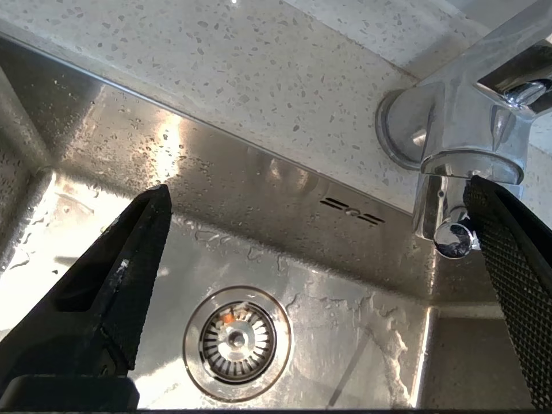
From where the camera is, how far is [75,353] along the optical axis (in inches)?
2.66

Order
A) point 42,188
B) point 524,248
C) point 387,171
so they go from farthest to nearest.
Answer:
1. point 42,188
2. point 387,171
3. point 524,248

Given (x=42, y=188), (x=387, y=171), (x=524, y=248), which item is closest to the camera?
(x=524, y=248)

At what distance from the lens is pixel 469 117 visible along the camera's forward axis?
0.160 meters

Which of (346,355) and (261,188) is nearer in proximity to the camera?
(261,188)

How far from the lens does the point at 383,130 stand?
217 mm

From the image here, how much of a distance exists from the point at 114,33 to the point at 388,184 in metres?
0.158

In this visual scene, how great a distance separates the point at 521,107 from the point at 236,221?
0.812 feet

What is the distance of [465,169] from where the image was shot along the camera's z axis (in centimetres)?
15.8

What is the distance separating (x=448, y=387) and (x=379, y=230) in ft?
0.840

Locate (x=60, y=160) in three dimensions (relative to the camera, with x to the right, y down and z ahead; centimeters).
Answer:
(-19.4, -4.1, 33.8)

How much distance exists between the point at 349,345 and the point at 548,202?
0.265m

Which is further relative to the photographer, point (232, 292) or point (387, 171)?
point (232, 292)

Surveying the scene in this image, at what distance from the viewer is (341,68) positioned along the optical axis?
0.711 ft

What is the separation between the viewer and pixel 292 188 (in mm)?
230

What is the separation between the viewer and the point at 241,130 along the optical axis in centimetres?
18.7

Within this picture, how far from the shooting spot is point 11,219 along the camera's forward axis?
34.3cm

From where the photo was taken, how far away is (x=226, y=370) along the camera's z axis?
0.387m

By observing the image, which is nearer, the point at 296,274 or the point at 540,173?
the point at 540,173

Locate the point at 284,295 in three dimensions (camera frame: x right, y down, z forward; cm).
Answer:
(0.9, 10.0, 42.0)

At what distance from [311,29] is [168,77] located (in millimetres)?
89

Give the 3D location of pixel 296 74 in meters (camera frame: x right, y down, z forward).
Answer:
(0.011, -0.072, 0.204)

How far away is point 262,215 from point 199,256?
0.125 metres
